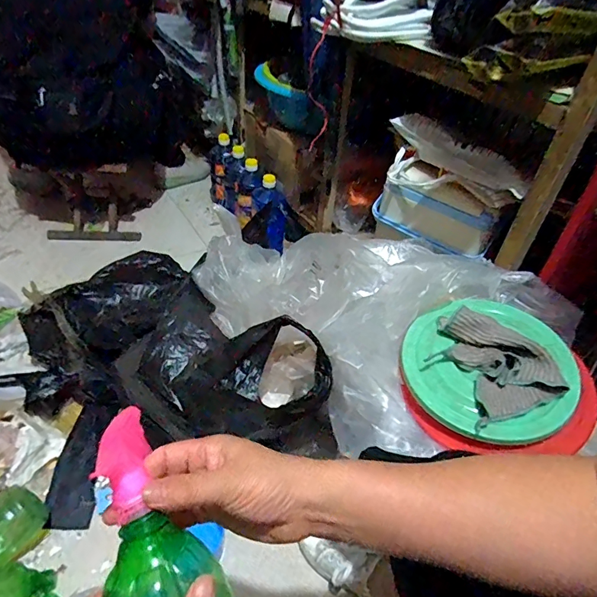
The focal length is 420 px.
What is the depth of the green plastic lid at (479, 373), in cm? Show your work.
Edge pixels: (400, 371), (579, 371)
Physical span ≈ 24.0 cm
Span in pixels = 579 - 400 = 179 px
Distance = focal length × physical span / span in pixels = 420 × 24.0 / 179 = 56.3 cm
